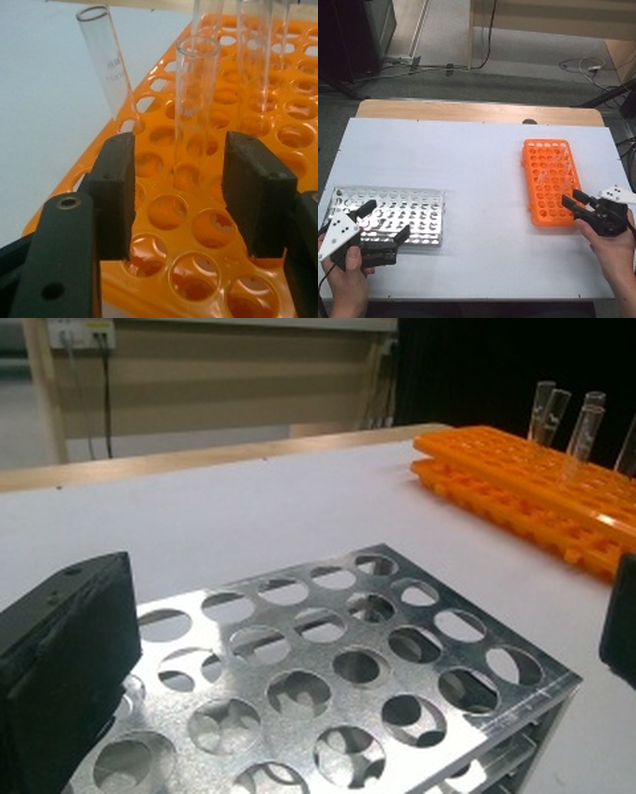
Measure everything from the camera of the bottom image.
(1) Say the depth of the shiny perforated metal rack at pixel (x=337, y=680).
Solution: 0.143 metres
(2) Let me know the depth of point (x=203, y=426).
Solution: 1.673 metres
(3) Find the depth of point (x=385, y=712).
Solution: 0.134 metres
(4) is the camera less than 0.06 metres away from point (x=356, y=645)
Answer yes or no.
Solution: no
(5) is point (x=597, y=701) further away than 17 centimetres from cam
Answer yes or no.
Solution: yes
